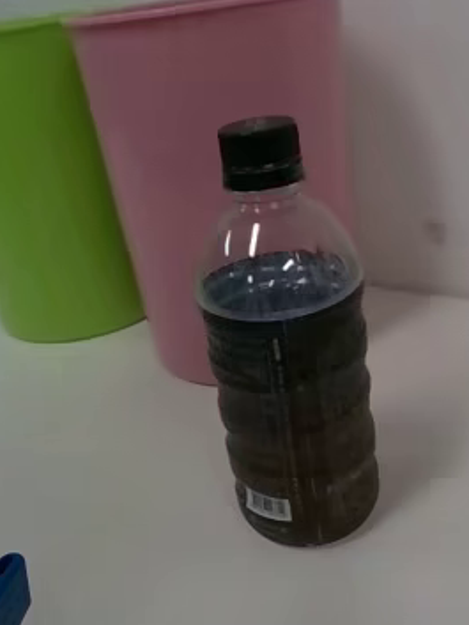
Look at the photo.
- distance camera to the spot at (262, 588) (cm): 29.3
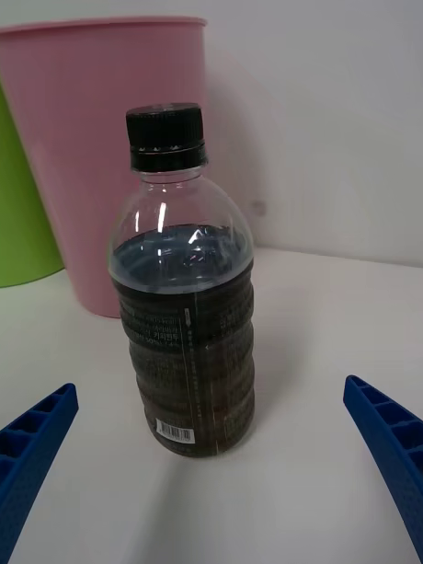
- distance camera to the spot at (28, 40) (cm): 20.6
